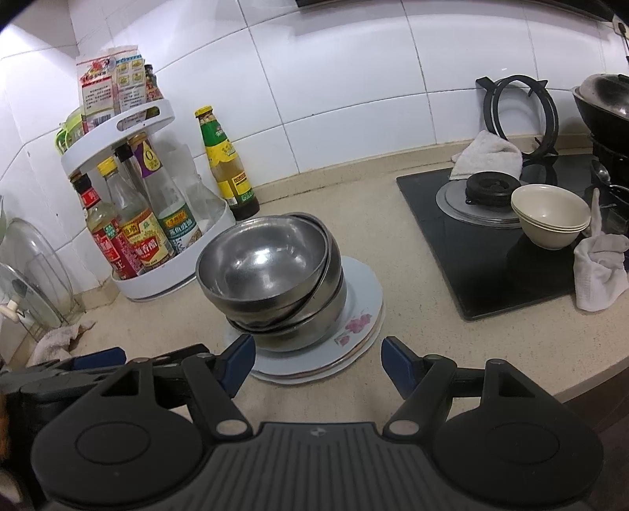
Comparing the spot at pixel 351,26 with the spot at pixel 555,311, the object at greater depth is the spot at pixel 351,26.
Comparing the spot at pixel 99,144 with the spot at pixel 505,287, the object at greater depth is the spot at pixel 99,144.
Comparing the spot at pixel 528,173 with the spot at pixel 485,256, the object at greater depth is the spot at pixel 528,173.
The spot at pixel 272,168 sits 26.1 inches from the camera.
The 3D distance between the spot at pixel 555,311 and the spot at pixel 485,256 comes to 4.7 inches.
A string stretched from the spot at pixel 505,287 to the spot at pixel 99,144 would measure 23.6 inches.
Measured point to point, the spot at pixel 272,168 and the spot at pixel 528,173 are 23.0 inches apart.
